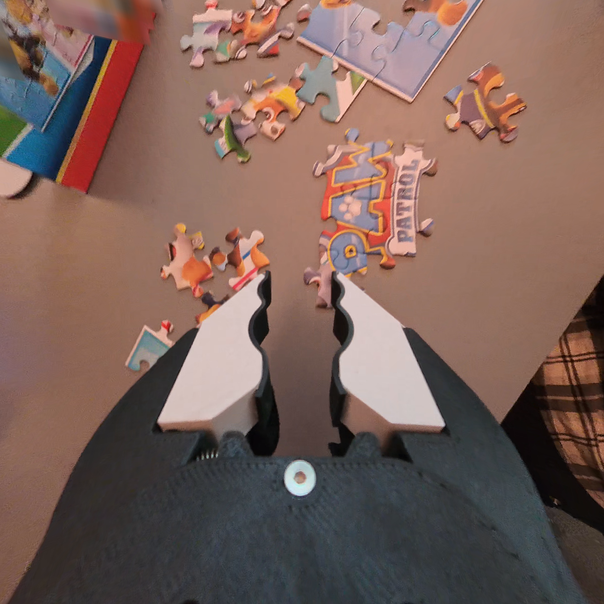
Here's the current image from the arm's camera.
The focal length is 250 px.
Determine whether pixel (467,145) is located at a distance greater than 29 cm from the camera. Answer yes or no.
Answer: No.
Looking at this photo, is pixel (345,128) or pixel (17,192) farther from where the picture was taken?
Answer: Pixel (17,192).
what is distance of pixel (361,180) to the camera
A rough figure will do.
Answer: 18 cm.
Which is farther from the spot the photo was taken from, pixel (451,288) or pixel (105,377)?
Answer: Pixel (105,377).
